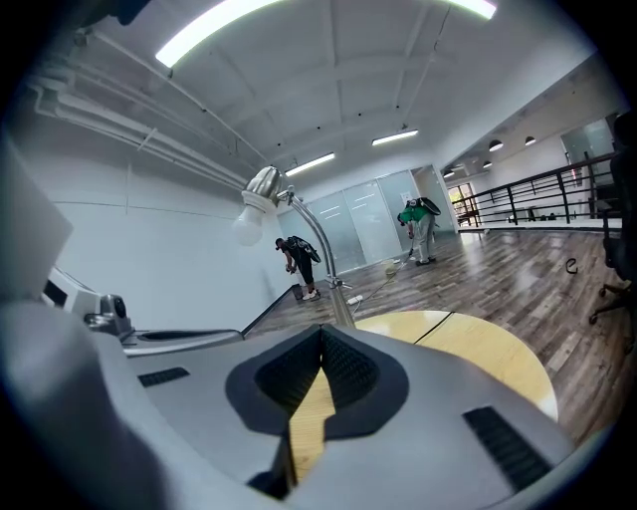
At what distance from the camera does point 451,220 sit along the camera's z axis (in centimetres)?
391.6

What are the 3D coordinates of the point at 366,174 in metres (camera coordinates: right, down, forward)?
(1.528, -2.439, 4.363)

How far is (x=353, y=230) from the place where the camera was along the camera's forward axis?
4.557 metres

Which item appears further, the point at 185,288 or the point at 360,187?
the point at 360,187

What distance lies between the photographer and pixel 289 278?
4787 millimetres

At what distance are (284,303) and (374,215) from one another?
360.7cm

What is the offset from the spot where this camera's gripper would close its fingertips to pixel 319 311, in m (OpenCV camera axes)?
(0.030, 0.981, 2.393)

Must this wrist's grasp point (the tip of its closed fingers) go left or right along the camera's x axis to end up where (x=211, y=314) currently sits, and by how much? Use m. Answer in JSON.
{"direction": "left", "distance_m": 1.646}

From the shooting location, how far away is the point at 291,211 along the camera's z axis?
496.4 centimetres

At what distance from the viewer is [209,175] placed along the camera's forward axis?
7.426 feet

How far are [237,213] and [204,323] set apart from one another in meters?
2.566

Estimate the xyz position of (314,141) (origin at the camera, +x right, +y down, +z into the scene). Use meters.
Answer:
(-0.122, -2.897, 3.465)

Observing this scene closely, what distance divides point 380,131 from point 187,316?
20.432 ft

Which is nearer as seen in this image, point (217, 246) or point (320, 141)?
point (217, 246)

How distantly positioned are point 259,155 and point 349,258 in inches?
157.55

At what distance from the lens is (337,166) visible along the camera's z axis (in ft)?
14.825

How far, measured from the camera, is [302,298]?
3.544 m

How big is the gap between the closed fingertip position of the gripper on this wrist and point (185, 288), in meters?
2.491

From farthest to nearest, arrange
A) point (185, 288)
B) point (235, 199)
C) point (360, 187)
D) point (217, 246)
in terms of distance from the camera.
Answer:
point (360, 187), point (235, 199), point (217, 246), point (185, 288)

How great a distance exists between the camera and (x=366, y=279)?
330.4 cm

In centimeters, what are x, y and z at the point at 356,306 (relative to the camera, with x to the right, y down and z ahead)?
(59.2, 85.0, 222.2)

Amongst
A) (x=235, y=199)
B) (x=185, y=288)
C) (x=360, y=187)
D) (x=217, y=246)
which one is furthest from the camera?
(x=360, y=187)

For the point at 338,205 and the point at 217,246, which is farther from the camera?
the point at 338,205

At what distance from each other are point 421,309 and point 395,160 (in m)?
4.646

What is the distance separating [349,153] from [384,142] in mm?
1249

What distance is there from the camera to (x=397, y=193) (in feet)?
13.769

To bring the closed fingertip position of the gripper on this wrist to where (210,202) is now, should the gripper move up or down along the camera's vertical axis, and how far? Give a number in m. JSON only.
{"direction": "up", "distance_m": 1.049}
